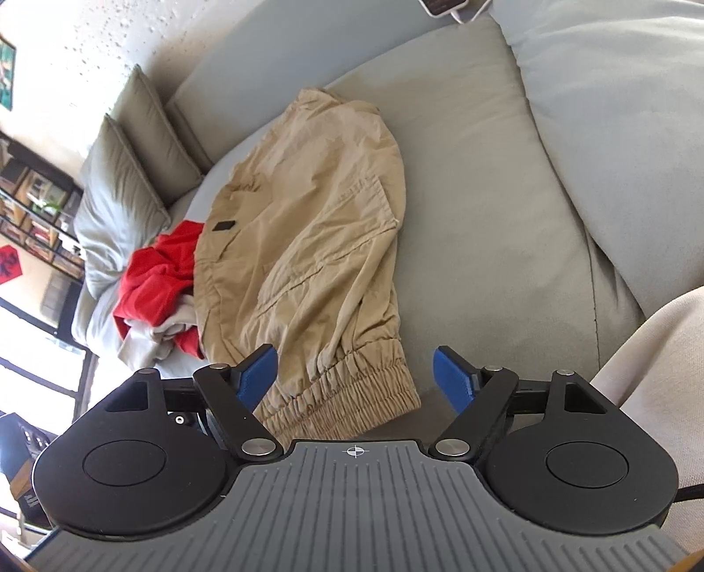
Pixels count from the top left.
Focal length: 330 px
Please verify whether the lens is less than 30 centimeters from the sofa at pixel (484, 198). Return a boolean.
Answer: true
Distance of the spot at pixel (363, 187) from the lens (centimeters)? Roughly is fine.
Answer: 26 centimeters
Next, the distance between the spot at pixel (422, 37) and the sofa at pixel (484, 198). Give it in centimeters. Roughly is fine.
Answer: 43 centimeters
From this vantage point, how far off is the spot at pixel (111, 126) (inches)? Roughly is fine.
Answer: 29 inches
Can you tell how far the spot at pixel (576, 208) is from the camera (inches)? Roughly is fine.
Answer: 8 inches
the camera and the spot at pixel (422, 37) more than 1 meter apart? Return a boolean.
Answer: false
